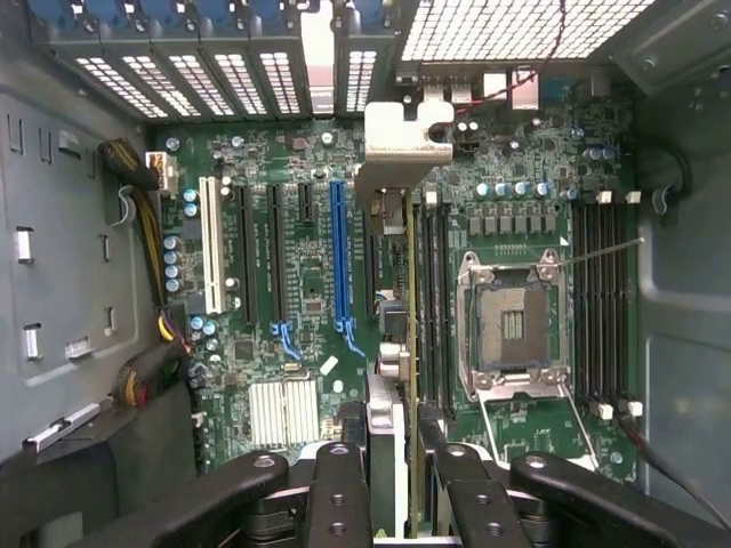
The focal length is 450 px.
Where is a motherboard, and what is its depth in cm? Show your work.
Pixel: (292, 291)
Edge pixels: (169, 299), (635, 282)
Span in pixels = √((635 − 169)² + (299 − 282)²) = 466 px
True span ≈ 31.7 cm
Distance from the camera = focal length × true span / span in pixels = 450 × 31.7 / 466 = 30.6 cm
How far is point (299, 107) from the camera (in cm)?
27.3
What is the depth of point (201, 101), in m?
0.253
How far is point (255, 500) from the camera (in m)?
0.091
